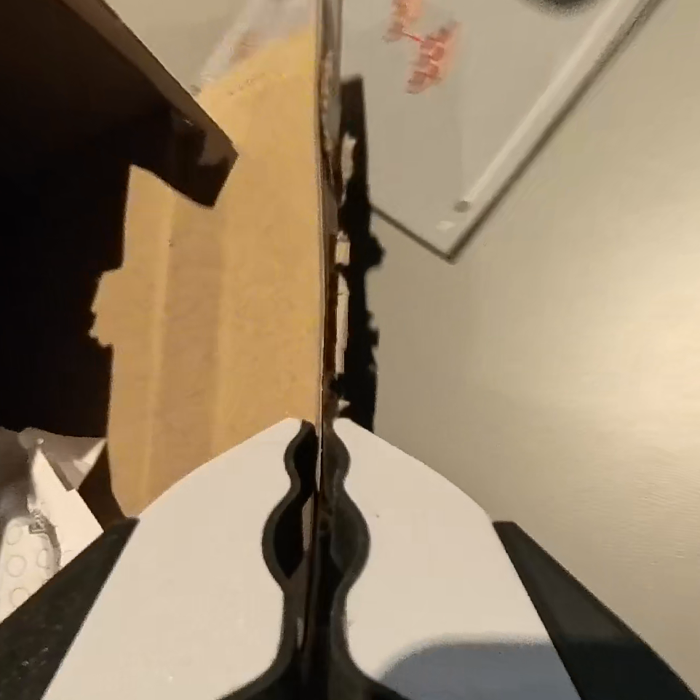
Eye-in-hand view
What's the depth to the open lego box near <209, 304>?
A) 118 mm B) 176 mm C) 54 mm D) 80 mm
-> B) 176 mm
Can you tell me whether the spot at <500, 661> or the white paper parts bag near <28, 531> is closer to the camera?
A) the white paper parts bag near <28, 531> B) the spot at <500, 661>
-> B) the spot at <500, 661>
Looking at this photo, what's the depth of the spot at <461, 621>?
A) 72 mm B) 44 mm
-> A) 72 mm
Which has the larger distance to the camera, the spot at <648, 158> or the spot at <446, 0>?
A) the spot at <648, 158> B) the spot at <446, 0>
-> B) the spot at <446, 0>
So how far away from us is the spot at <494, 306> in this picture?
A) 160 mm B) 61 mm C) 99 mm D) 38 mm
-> A) 160 mm
